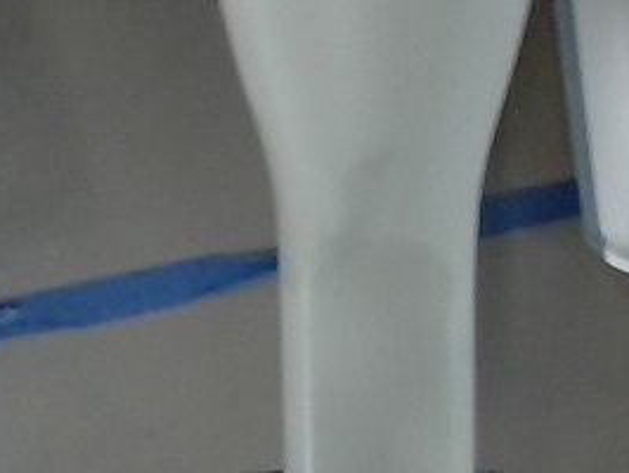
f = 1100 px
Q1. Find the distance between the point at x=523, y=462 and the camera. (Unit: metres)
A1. ~0.279 m.

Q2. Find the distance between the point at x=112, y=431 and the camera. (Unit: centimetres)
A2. ~23.9 cm.

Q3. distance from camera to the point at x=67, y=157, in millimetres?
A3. ~216 mm.

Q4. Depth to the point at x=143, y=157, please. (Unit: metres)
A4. ~0.221 m.

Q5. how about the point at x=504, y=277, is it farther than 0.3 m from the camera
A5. No.

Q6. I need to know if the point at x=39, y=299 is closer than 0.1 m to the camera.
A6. No.

